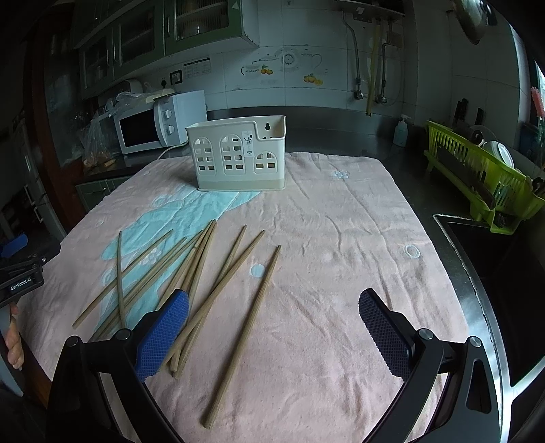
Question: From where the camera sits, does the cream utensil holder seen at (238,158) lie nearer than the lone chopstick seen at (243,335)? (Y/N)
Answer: N

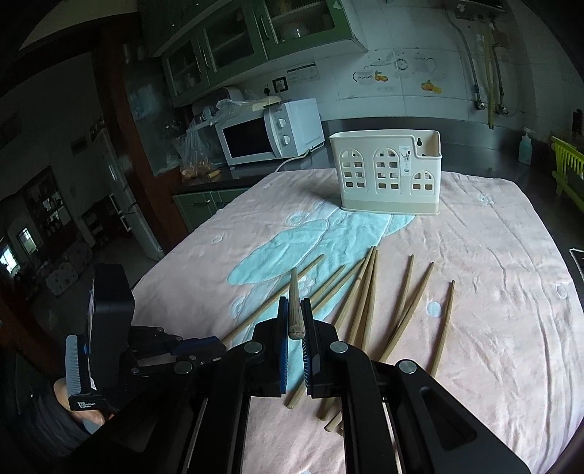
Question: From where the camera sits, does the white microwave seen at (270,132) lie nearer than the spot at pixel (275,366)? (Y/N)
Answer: N

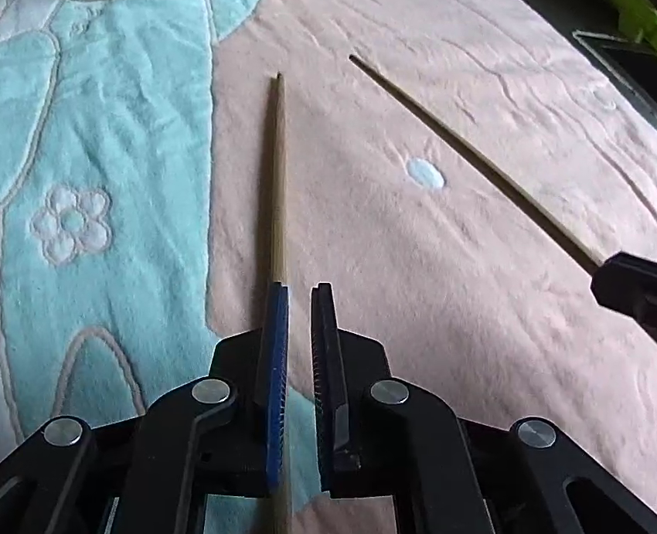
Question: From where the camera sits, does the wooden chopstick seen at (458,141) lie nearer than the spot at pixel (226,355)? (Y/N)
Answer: N

